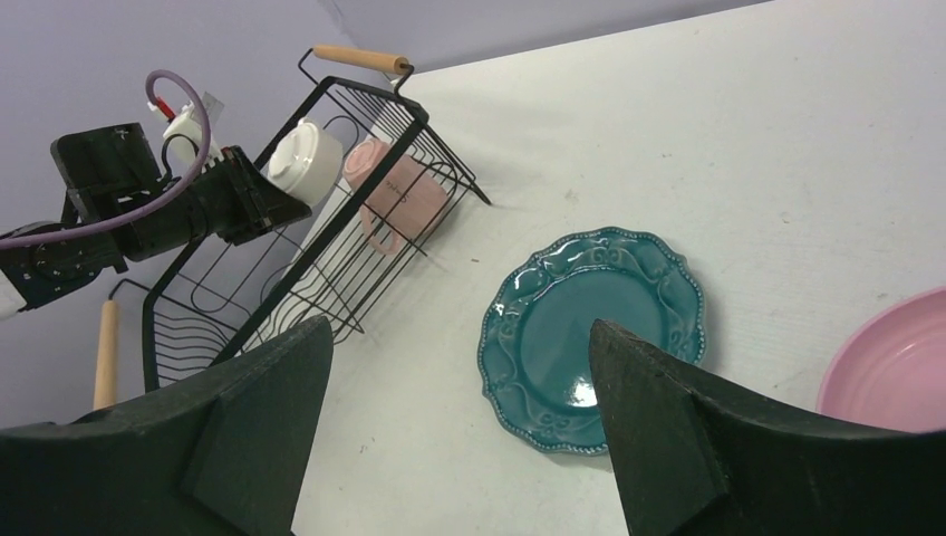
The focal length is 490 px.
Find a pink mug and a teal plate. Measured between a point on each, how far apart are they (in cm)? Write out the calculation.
Pink mug: pixel (415, 217), depth ≈ 58.3 cm
Teal plate: pixel (609, 274), depth ≈ 43.8 cm
Difference in the image plane ≈ 20.3 cm
Depth difference = 58.3 − 43.8 = 14.5 cm
Distance = √(difference in the image plane² + depth difference²) = √(20.3² + 14.5²) = 24.9 cm
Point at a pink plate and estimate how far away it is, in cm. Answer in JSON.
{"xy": [885, 379], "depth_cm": 29.1}
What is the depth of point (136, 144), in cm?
44.4
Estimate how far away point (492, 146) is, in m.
0.654
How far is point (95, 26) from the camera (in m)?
0.626
